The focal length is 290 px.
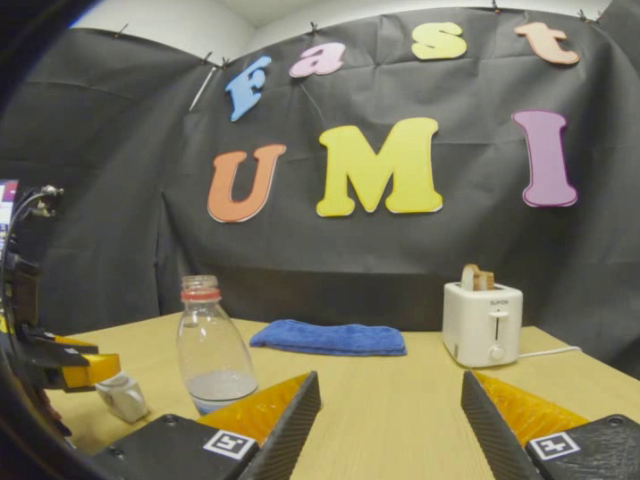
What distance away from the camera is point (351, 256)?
81.3cm

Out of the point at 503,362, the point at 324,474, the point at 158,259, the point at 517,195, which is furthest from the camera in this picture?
the point at 158,259

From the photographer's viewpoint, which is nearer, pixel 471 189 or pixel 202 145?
pixel 471 189

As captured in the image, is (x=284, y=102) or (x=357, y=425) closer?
(x=357, y=425)

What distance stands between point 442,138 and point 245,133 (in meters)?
0.74

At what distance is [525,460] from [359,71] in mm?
1149

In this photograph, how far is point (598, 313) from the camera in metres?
0.47

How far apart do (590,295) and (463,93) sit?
0.76 meters

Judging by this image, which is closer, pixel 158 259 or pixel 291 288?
pixel 291 288

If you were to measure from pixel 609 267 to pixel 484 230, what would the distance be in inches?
14.60

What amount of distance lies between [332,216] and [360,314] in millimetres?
326

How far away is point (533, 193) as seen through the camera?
1.947 feet

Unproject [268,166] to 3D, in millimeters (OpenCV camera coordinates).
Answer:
(-187, -290, 992)

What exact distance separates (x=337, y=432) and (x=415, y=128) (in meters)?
0.84

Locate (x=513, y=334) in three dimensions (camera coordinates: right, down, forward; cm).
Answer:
(32.2, 17.9, 39.4)

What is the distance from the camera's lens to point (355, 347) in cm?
57.5

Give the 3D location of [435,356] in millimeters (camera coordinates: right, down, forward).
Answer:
(229, 269, 523)

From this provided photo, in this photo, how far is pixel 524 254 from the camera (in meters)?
0.60

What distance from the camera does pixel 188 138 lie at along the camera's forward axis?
1.26 m

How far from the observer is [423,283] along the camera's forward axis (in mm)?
717

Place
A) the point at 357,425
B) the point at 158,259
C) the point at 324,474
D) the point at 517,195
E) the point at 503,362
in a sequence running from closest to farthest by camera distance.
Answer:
the point at 324,474 < the point at 357,425 < the point at 503,362 < the point at 517,195 < the point at 158,259

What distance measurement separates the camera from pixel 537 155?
0.59m

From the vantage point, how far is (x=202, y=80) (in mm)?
1377
